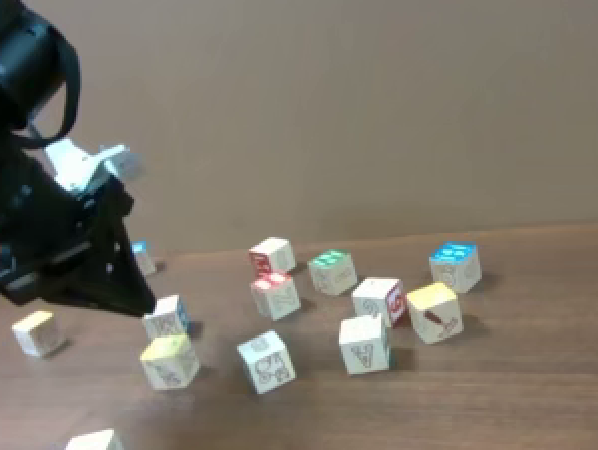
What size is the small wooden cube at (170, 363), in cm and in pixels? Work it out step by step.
Real size ~ 4.0 cm
Opposite edges: (161, 338), (179, 387)
Size in pixels = sqrt((179 - 161)**2 + (387 - 338)**2) = 52 px
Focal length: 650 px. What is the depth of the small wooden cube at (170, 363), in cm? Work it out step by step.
Distance from the camera = focal length * real size / size in pixels = 650 * 4.0 / 52 = 50.0 cm
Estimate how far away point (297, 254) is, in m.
0.684
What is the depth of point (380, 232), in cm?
67.8
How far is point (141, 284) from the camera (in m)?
0.479
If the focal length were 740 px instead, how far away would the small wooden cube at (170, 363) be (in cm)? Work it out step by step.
Distance from the camera = focal length * real size / size in pixels = 740 * 4.0 / 52 = 56.9 cm
